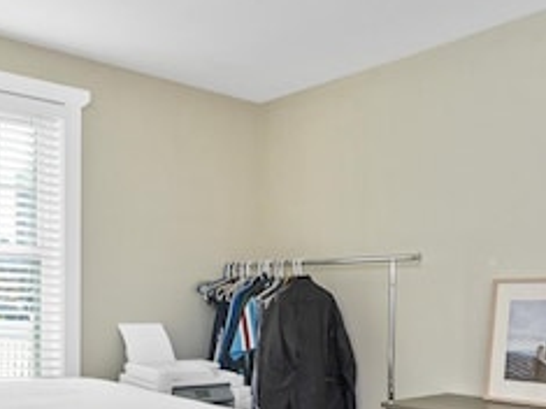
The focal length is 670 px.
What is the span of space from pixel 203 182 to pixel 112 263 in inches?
32.7

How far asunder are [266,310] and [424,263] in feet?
2.83

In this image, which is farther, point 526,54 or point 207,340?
point 207,340

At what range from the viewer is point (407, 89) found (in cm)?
376

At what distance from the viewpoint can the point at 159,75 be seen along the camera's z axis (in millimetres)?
4028

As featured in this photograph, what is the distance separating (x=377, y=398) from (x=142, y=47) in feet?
7.36

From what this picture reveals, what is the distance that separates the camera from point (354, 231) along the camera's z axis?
391 cm

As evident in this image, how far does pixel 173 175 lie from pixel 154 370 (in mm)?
1266

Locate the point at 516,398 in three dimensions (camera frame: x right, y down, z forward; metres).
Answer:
(1.07, 0.87, 2.98)

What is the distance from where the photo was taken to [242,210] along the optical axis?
4418 mm

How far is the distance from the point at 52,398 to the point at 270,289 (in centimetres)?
175

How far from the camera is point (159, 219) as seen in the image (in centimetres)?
395

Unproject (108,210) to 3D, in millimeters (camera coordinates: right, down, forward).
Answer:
(-930, 44, 3724)

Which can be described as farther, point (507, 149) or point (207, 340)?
point (207, 340)

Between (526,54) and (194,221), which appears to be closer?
(526,54)

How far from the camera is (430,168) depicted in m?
3.60

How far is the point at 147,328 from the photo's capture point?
3695 mm

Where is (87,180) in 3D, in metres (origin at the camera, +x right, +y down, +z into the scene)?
(-1.02, -0.12, 3.65)

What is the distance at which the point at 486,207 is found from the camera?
334 cm

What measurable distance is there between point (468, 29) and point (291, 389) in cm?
196

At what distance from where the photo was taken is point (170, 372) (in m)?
3.28
